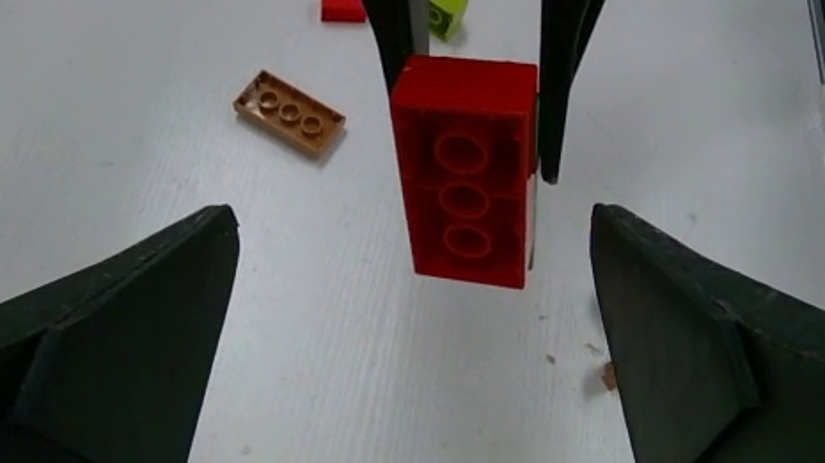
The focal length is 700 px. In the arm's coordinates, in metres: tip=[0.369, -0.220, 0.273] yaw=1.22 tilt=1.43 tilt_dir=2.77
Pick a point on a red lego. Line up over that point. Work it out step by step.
Red lego: pixel (463, 112)
Spot straight below the gripper: (355, 422)
Offset right in the picture ≈ 0.011 m
Offset up in the picture ≈ 0.023 m
Picture right, in the arm's axes = (cos(yaw), sin(yaw)) = (cos(1.22), sin(1.22)) = (0.344, 0.939)
Picture up, in the arm's axes = (-sin(yaw), cos(yaw)) = (-0.939, 0.344)
Move = offset right × picture right + offset up × picture up = 0.011 × (0.344, 0.939) + 0.023 × (-0.939, 0.344) = (-0.018, 0.018) m
Target = tip + move = (0.369, -0.220) + (-0.018, 0.018) = (0.351, -0.202) m
Distance to move = √((-0.018)² + 0.018²) = 0.025 m
Lined up before the move (within 0.02 m)? 0.025 ≥ 0.02, so no
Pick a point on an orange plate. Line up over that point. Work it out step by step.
Orange plate: pixel (272, 103)
Spot straight below the gripper: (355, 422)
Offset right in the picture ≈ -0.065 m
Offset up in the picture ≈ 0.188 m
Picture right, in the arm's axes = (cos(yaw), sin(yaw)) = (cos(1.22), sin(1.22)) = (0.344, 0.939)
Picture up, in the arm's axes = (-sin(yaw), cos(yaw)) = (-0.939, 0.344)
Move = offset right × picture right + offset up × picture up = -0.065 × (0.344, 0.939) + 0.188 × (-0.939, 0.344) = (-0.199, 0.004) m
Target = tip + move = (0.369, -0.220) + (-0.199, 0.004) = (0.170, -0.216) m
Distance to move = √((-0.199)² + 0.004²) = 0.199 m
Lined up before the move (within 0.02 m)? 0.199 ≥ 0.02, so no
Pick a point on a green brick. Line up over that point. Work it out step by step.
Green brick: pixel (444, 0)
Spot straight below the gripper: (355, 422)
Offset right in the picture ≈ 0.044 m
Offset up in the picture ≈ 0.270 m
Picture right, in the arm's axes = (cos(yaw), sin(yaw)) = (cos(1.22), sin(1.22)) = (0.344, 0.939)
Picture up, in the arm's axes = (-sin(yaw), cos(yaw)) = (-0.939, 0.344)
Move = offset right × picture right + offset up × picture up = 0.044 × (0.344, 0.939) + 0.270 × (-0.939, 0.344) = (-0.238, 0.134) m
Target = tip + move = (0.369, -0.220) + (-0.238, 0.134) = (0.131, -0.086) m
Distance to move = √((-0.238)² + 0.134²) = 0.273 m
Lined up before the move (within 0.02 m)? 0.273 ≥ 0.02, so no
